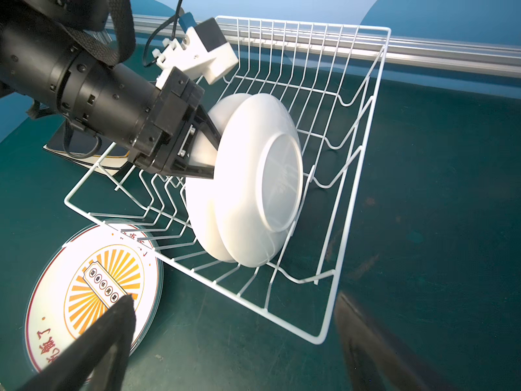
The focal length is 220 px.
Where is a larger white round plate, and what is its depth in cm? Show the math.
Location: (97, 269)
Opposite edges: (28, 305), (162, 278)
Apparent span = sqrt((162 - 28)^2 + (305 - 278)^2) = 137 px
Physical span: about 19.9 cm
Distance from the camera = focal length * physical span / apparent span = 220 * 19.9 / 137 = 32.0 cm
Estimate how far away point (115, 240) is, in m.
0.355
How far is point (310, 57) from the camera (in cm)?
47.0
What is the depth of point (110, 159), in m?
0.419
